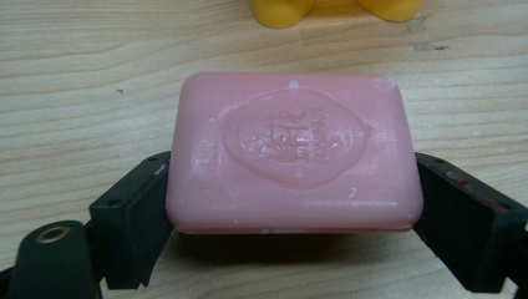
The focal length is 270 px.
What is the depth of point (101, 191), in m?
0.106
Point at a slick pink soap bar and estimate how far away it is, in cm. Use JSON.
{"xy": [294, 161], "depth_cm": 7.2}
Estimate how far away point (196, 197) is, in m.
0.070
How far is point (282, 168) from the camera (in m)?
0.072
